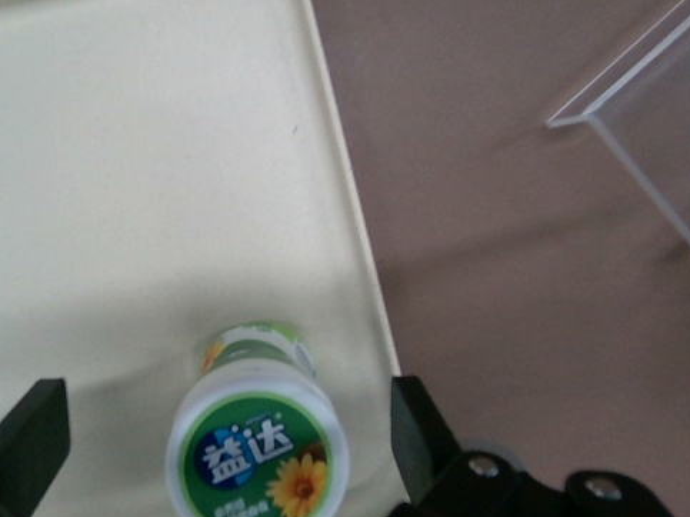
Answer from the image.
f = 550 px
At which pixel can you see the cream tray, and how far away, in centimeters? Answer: (63,136), 24 cm
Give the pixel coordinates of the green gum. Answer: (256,450)
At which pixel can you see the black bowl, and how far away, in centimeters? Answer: I don't see a black bowl.
